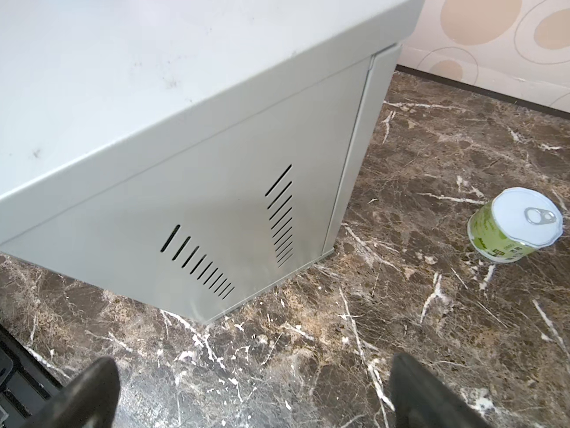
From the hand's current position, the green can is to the right.
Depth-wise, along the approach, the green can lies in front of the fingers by 244 millimetres.
